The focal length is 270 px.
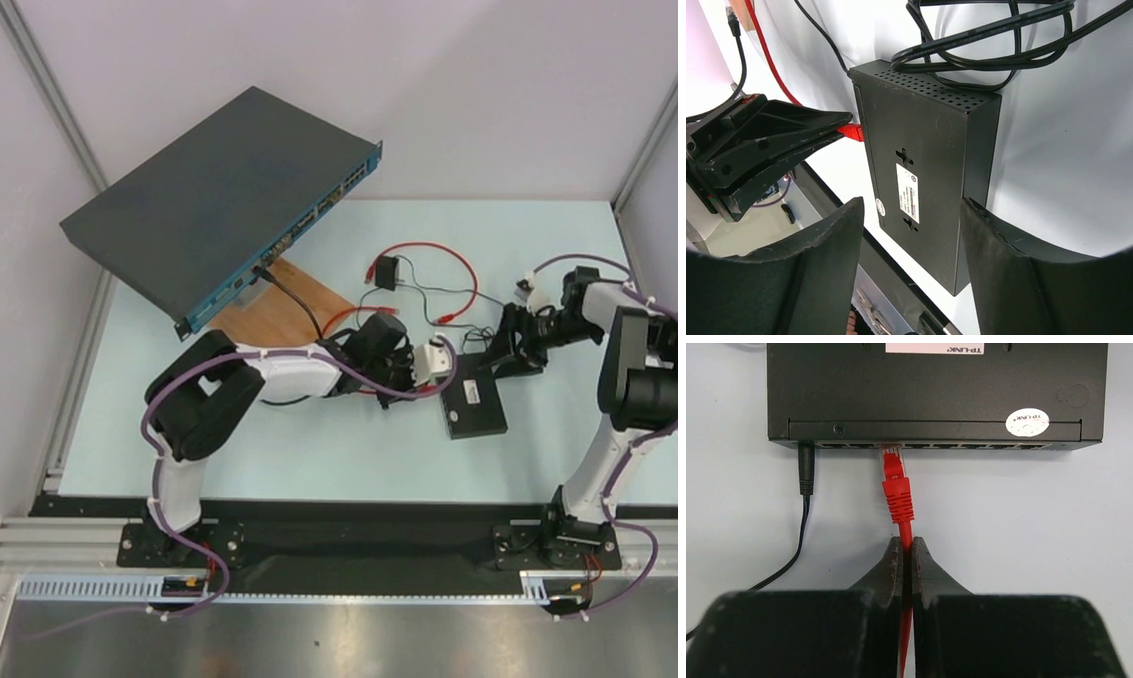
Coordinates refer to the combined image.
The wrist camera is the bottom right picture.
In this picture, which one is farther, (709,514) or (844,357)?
(709,514)

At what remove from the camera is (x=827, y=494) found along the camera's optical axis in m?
0.153

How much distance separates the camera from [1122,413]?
147 millimetres

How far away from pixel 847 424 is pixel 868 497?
4.2 cm

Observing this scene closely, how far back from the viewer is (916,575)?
9.4cm

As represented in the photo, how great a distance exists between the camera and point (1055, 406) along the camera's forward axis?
4.90 inches

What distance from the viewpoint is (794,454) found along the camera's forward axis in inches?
6.00

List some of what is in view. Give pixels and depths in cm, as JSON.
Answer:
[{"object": "small black box", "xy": [937, 392], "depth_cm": 12.5}, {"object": "plug", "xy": [896, 479], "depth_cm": 12.9}, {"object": "switch port", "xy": [890, 447], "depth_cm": 13.5}]

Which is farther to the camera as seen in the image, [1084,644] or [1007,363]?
[1007,363]

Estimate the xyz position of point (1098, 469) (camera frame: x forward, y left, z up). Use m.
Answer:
(0.149, -0.103, 0.021)

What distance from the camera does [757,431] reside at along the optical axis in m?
0.152

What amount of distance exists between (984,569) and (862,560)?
6.8 cm

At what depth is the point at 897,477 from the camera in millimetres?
130

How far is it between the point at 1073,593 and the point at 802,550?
0.507 feet

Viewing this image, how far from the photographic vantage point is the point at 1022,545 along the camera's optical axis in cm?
15.2

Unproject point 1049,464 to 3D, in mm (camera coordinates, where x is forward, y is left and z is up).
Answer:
(149, -76, 24)

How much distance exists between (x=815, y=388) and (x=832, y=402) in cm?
1.0

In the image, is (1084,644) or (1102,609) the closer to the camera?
(1084,644)
